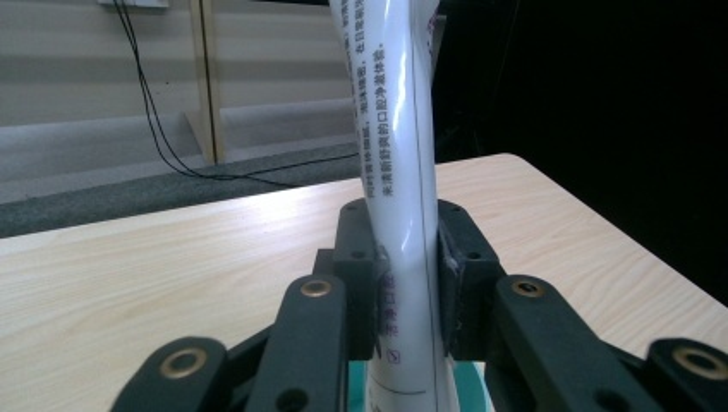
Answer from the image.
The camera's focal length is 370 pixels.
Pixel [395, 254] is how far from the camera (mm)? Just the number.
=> 85
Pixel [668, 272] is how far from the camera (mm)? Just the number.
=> 418
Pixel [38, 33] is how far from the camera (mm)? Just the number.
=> 1016
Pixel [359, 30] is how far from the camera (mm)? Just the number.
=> 81
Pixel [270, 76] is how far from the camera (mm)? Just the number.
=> 1425
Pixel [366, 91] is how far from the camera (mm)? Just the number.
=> 83
